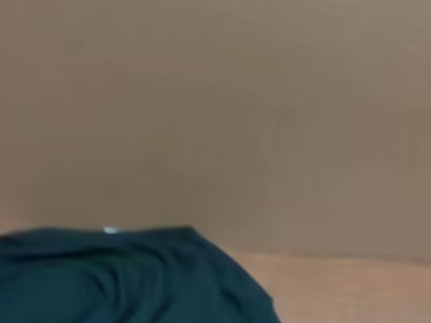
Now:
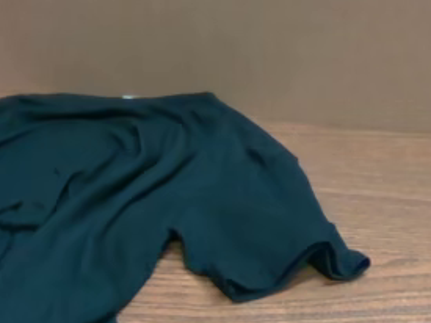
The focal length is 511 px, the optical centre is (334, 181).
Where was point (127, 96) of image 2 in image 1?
[109, 229]
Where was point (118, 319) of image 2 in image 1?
out of view
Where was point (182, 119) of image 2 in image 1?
[162, 257]
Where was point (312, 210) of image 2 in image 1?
out of view
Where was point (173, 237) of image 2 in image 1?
out of view
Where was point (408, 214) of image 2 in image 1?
out of view
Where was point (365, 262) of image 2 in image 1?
out of view
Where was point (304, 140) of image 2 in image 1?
[280, 273]
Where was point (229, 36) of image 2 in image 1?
[209, 176]
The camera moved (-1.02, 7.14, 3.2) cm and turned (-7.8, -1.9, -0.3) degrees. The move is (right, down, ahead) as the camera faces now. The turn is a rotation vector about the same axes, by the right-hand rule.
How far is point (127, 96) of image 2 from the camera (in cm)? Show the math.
In image 1: (109, 229)
Lens distortion: small
Without the rotation = (109, 229) rotated by (7.8, 1.9, 0.3) degrees = (130, 158)
Shift in y = 158 - 96 = 62 px
Pixels from centre = 158 - 181 = -23 px
Depth = (focal length · move down - pixels from centre · move ahead) / shift = (511 · 7.14 - (-23) · 3.2) / 62 = (3648.54 - (-73.6)) / 62 = 3722.14 / 62 = 60.0 cm
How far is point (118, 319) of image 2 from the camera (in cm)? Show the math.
In image 1: out of view, so can't triangulate
Depth by eye ≈ 31.8 cm
